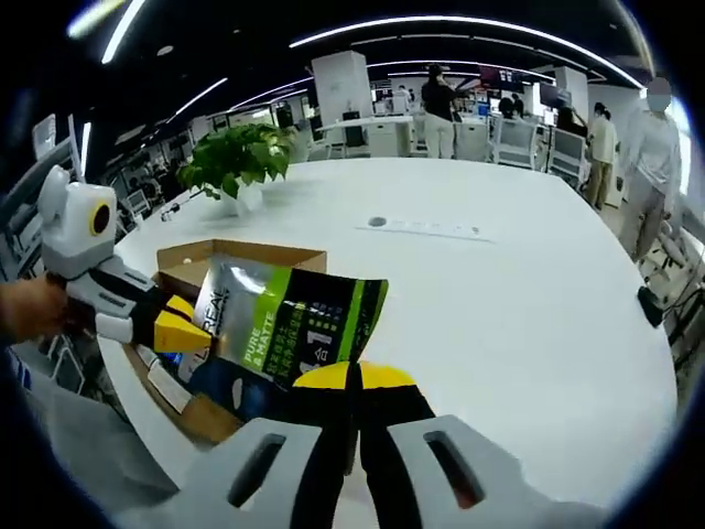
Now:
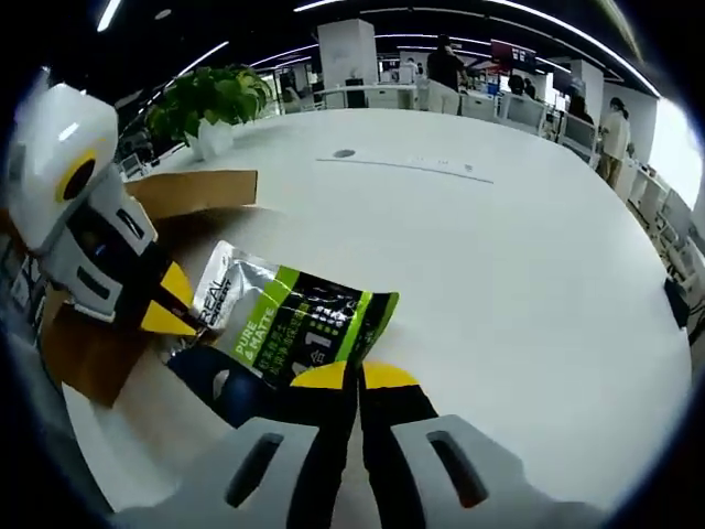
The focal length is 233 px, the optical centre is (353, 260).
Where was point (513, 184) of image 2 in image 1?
[508, 238]
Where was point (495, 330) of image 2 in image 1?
[495, 350]
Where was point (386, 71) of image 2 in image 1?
[379, 100]
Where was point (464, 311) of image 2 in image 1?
[477, 341]
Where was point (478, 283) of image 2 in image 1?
[484, 324]
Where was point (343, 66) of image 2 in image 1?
[338, 99]
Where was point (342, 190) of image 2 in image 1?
[386, 260]
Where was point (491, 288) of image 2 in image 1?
[492, 326]
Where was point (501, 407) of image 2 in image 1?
[502, 391]
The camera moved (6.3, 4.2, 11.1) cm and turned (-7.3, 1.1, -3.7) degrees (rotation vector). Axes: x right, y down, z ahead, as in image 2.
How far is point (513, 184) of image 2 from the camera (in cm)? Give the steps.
Same point in image 1: (508, 238)
Lens distortion: too large to triangulate
Depth by eye ≈ 27.7 cm
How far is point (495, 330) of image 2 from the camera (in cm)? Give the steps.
Same point in image 1: (495, 350)
Lens distortion: too large to triangulate
Depth by eye ≈ 13.3 cm
